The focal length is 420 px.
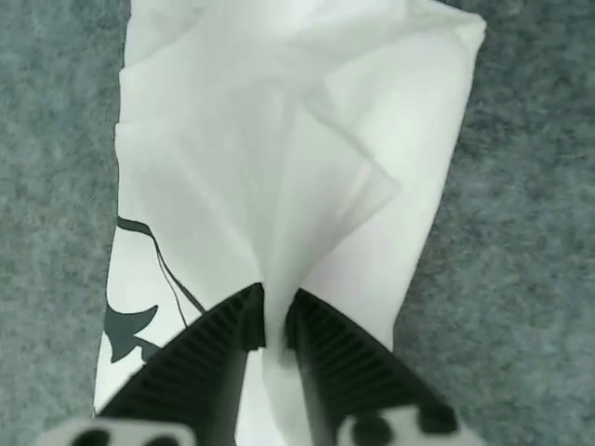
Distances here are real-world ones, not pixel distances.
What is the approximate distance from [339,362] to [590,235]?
0.105 m

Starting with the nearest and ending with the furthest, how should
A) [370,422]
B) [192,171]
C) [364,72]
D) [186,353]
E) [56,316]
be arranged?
[370,422], [186,353], [364,72], [192,171], [56,316]

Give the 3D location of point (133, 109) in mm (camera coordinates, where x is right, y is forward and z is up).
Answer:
(-62, 160, 44)

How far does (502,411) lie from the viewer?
16.1cm

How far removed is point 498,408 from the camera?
16.1cm

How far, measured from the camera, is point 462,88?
134mm

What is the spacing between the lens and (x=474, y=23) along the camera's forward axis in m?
0.135

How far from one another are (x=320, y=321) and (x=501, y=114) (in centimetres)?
9.3

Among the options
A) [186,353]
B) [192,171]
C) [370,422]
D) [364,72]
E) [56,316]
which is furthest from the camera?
[56,316]

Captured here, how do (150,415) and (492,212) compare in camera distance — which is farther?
(492,212)

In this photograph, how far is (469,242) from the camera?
0.498 ft

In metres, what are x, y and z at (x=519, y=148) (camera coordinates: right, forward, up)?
(0.075, 0.142, 0.026)

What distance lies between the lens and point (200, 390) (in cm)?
8.9

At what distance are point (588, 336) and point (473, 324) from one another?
39 millimetres

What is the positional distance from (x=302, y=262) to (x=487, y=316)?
71mm

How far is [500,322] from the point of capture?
0.155m

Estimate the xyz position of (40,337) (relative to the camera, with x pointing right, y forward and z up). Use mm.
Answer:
(-122, 202, -54)

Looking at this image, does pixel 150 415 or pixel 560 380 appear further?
pixel 560 380

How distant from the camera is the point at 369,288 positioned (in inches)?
5.87

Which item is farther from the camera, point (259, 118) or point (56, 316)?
point (56, 316)

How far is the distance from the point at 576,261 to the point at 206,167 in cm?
13.5

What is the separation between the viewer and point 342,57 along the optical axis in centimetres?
13.8

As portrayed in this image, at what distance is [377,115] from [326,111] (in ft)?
0.056
